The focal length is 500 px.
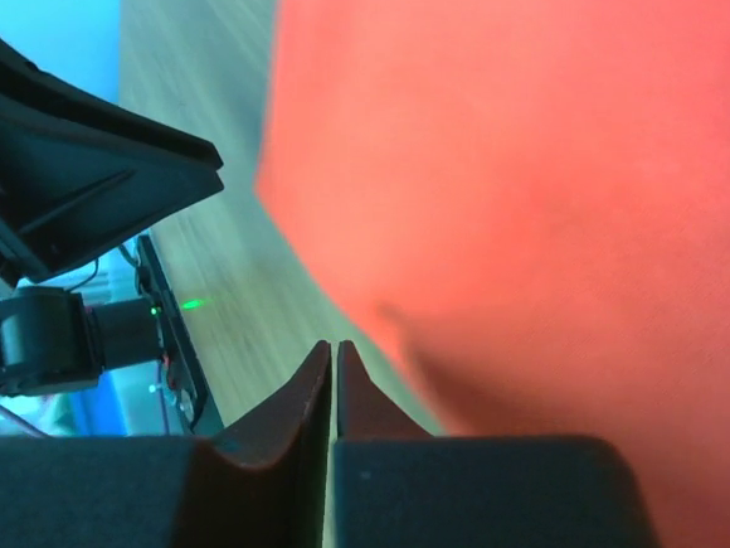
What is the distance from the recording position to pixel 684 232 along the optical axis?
0.094 metres

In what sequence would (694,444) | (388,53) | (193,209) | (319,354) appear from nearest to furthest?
(694,444), (319,354), (388,53), (193,209)

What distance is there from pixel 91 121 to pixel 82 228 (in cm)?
4.2

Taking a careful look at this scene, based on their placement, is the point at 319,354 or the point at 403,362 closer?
the point at 319,354

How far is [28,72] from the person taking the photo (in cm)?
18.5

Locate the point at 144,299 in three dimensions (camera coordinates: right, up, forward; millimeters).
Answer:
(-202, -23, 449)

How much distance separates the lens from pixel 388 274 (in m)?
0.176

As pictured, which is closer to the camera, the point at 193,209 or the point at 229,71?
the point at 229,71

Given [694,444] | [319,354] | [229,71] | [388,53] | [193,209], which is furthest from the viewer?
[193,209]

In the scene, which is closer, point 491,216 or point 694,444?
point 694,444

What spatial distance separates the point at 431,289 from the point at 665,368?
2.82 inches

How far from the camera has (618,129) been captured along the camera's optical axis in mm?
101

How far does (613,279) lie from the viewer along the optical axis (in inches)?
4.24

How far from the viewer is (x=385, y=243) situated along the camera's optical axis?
0.175m

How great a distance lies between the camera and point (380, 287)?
0.181 m

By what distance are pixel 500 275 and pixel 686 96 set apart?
59 millimetres

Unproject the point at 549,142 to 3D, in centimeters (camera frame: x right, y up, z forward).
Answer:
(4.3, 3.0, 11.7)

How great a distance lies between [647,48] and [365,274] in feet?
0.379

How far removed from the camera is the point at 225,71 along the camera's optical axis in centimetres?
27.3

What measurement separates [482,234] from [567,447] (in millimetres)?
108

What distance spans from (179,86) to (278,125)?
15.5 centimetres

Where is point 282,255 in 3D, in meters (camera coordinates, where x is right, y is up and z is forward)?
(-0.041, 0.009, 0.248)

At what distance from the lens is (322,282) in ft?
0.708
